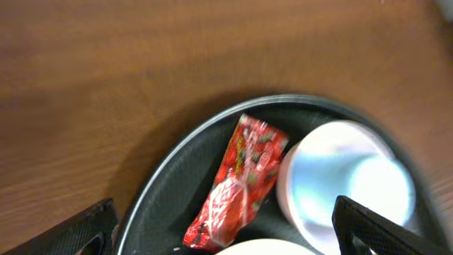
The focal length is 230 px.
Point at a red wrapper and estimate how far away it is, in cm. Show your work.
Pixel: (245, 177)
Edge pixels: (215, 179), (261, 201)
Size in pixels = √((261 - 215)² + (201 - 179)²) = 51 px
Actual size ≈ 5.0 cm
Depth = focal length · actual size / size in pixels = 230 · 5.0 / 51 = 22.5 cm
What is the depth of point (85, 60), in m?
0.224
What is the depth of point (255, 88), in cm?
26.3
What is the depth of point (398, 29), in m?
0.342
